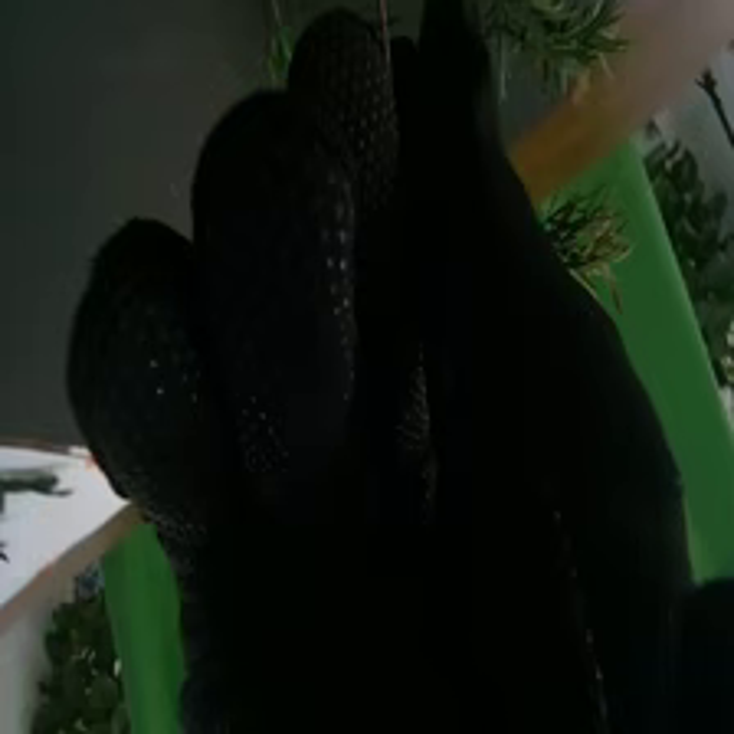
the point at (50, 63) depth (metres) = 0.120
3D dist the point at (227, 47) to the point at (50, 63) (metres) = 0.056
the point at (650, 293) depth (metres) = 1.078
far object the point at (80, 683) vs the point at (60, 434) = point at (80, 683)
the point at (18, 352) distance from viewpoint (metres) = 0.186
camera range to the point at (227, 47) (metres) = 0.145
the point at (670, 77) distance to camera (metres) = 0.380
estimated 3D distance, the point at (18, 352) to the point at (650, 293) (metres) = 1.345
